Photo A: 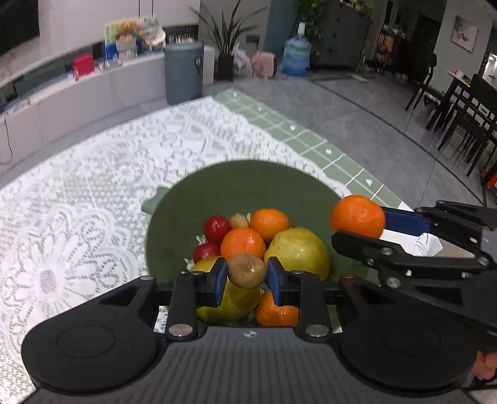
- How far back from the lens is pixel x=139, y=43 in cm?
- 116.9 cm
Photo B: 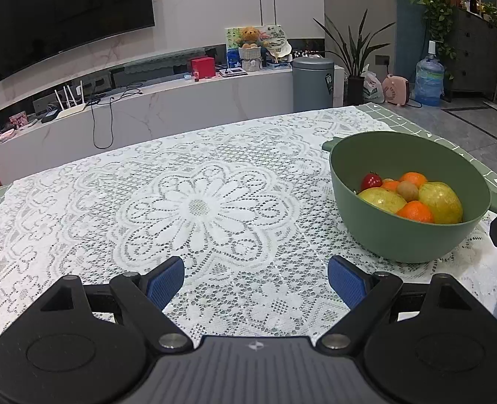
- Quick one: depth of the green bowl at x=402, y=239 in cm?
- 22.2 cm
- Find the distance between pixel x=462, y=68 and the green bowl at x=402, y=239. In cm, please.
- 291.5 cm
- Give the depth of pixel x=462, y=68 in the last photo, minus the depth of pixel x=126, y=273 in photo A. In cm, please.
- 166.2 cm
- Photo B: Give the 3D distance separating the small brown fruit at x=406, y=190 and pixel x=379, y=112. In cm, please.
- 45.6 cm
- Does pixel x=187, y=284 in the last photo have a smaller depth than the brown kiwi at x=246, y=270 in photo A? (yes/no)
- no
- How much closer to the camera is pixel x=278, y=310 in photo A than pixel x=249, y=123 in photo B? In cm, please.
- 42.9 cm
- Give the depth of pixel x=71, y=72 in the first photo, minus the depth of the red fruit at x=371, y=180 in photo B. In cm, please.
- 67.6 cm
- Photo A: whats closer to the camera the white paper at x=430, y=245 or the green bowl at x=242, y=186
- the green bowl
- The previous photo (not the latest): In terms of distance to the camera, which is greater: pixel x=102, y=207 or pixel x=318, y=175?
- pixel x=318, y=175
